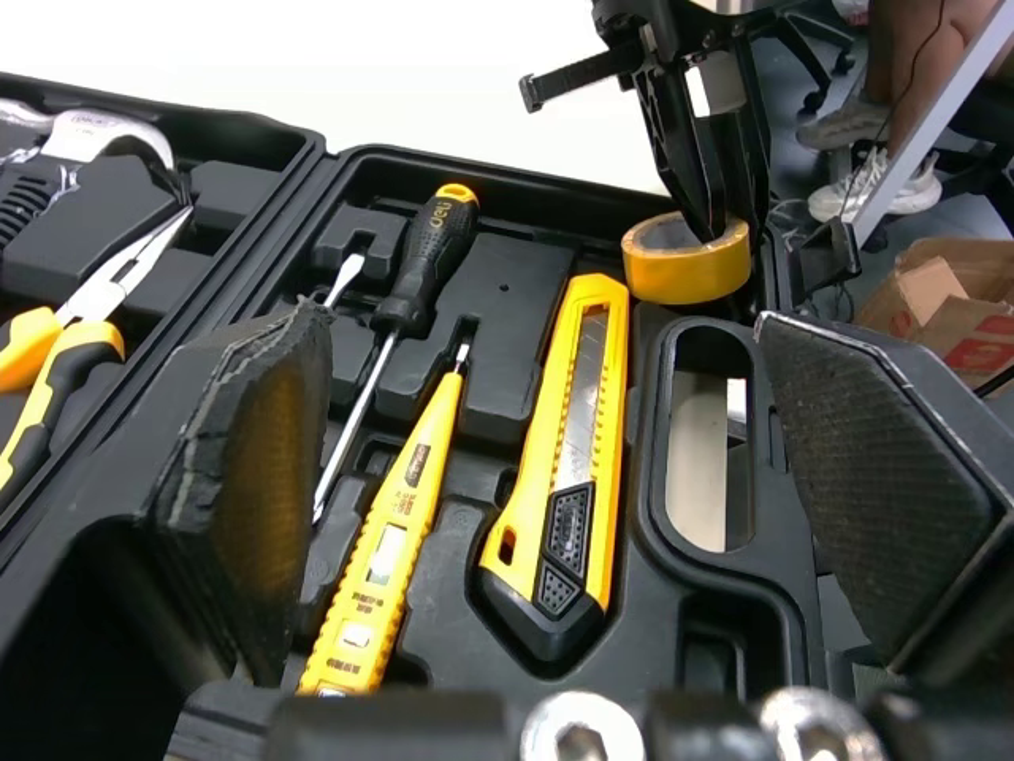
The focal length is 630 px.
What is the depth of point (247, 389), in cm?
6.4
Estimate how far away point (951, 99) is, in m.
0.978
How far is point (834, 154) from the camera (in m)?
1.306
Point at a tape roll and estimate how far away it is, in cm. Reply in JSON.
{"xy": [674, 268], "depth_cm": 22.1}
